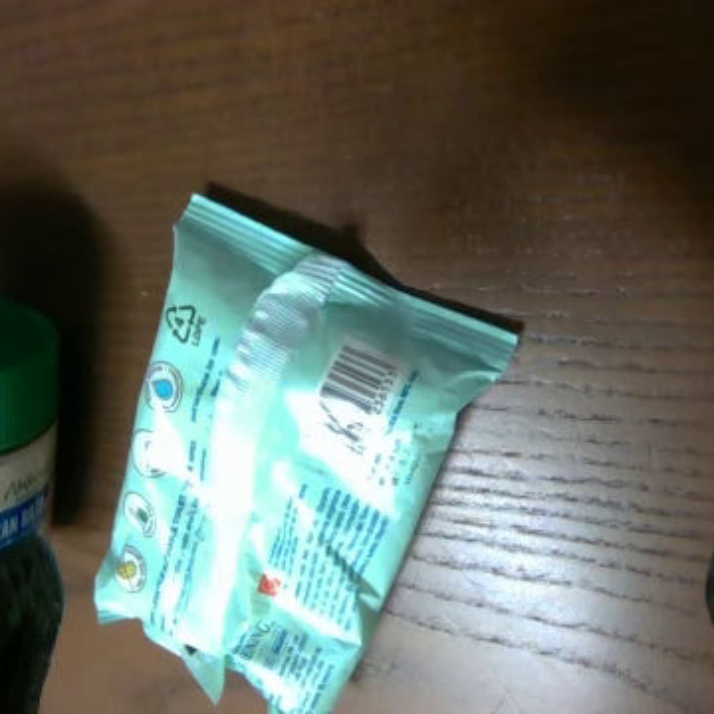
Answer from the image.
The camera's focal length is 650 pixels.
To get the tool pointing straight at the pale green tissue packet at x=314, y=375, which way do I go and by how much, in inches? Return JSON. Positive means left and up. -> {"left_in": 0.5, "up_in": 0.3}
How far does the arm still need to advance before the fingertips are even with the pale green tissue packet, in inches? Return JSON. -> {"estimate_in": 2.1}
